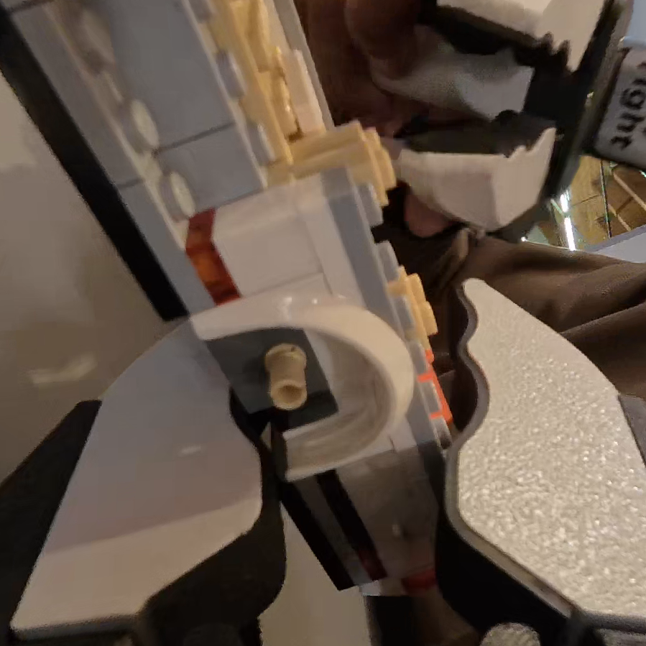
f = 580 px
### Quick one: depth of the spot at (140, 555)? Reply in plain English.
It's 7 cm away.

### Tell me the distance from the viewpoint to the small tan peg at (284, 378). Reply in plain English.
About 7 cm from the camera.

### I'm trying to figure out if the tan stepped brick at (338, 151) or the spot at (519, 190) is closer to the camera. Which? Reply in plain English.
The tan stepped brick at (338, 151) is nearer the lens.

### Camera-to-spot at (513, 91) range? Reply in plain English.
Depth: 19 cm.

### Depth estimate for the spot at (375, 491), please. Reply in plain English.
Roughly 9 cm from the viewpoint.

